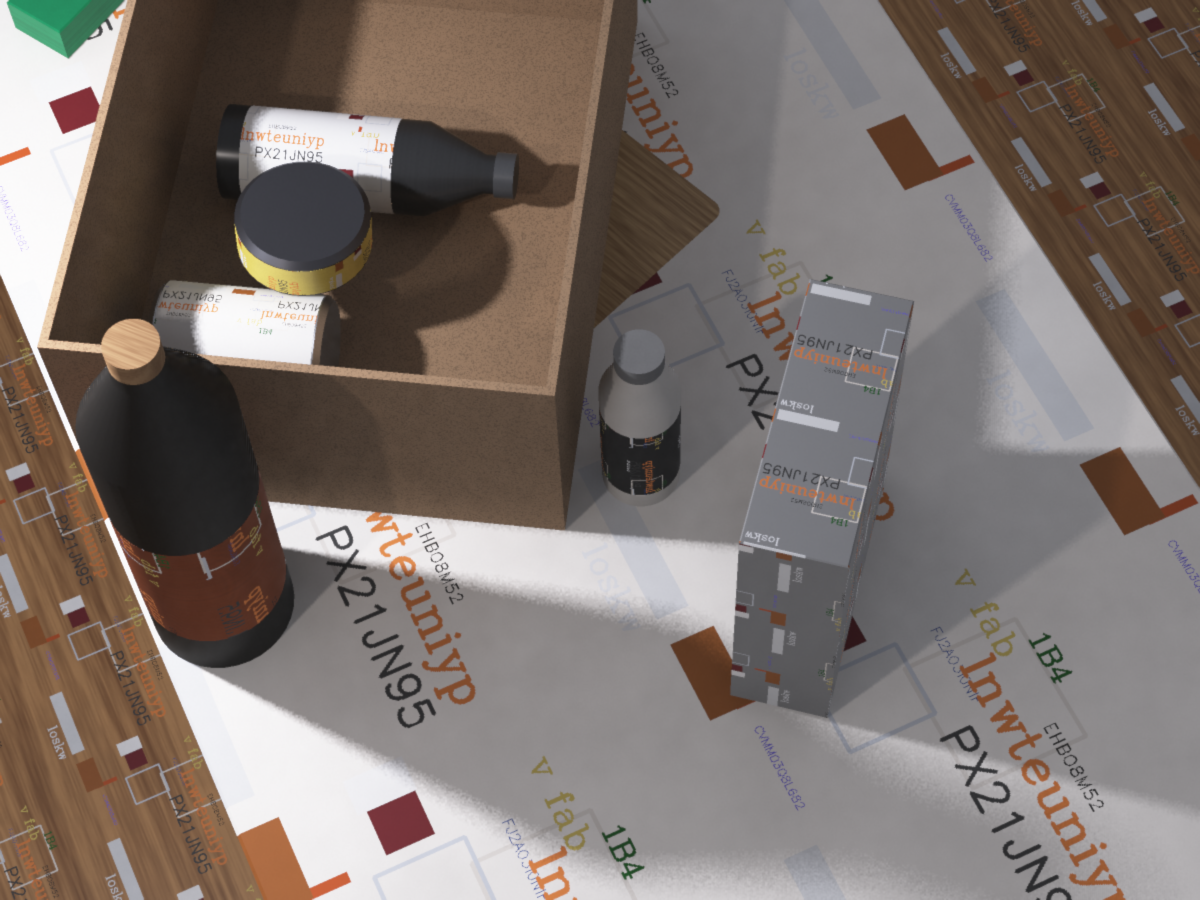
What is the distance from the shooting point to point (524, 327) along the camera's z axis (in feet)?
5.461

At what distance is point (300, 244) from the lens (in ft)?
5.192

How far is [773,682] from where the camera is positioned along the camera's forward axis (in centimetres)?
150.8

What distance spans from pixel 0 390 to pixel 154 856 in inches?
21.28

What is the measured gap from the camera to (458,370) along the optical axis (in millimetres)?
1650

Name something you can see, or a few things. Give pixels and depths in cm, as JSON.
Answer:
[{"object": "box", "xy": [817, 496], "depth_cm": 137.1}, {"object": "bottle", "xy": [640, 421], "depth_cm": 151.0}]

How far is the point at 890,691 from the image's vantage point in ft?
5.054

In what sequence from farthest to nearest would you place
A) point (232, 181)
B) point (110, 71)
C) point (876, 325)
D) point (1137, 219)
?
point (1137, 219) → point (232, 181) → point (110, 71) → point (876, 325)

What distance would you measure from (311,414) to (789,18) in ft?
1.633

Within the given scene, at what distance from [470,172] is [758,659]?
1.297ft

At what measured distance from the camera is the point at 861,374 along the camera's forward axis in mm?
1407

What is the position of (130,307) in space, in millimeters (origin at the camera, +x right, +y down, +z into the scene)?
(-301, -91, 1644)

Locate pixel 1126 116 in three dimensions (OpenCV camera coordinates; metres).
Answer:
(0.567, -0.359, 2.757)

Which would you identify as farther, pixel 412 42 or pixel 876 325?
pixel 412 42

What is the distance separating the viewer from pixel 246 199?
1599 mm

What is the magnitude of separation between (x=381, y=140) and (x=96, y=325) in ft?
0.746

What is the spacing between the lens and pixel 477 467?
1536 millimetres

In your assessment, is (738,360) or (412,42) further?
(412,42)
